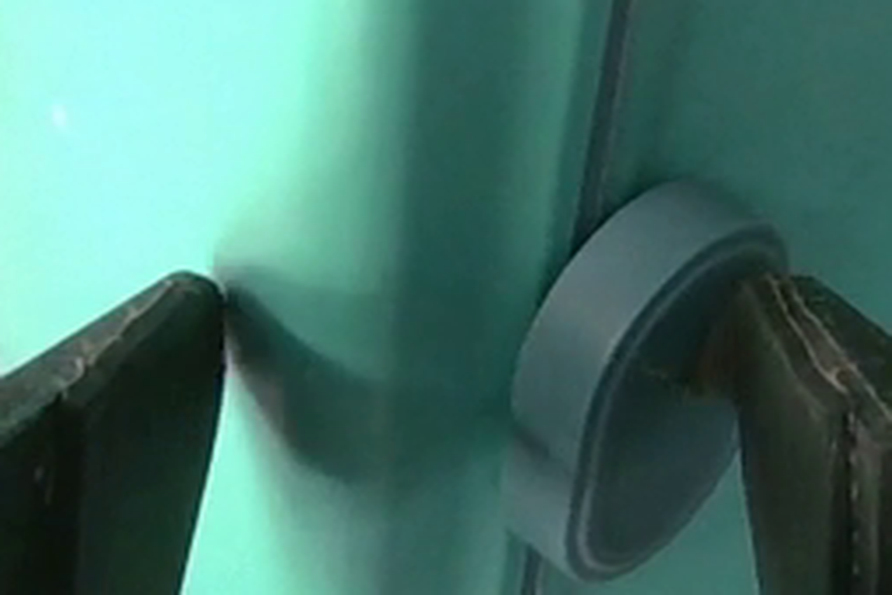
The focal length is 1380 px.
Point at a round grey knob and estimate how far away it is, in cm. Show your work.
Position in the image: (624, 449)
Edges: (582, 580), (683, 183)
Size in the image = sqrt((683 - 582)^2 + (580 - 183)^2) = 410 px
Actual size: about 4.4 cm
Depth = focal length * actual size / size in the image = 1380 * 4.4 / 410 = 14.8 cm
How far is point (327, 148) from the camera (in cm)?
12.3
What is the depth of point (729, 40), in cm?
14.0
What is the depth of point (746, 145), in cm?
15.1
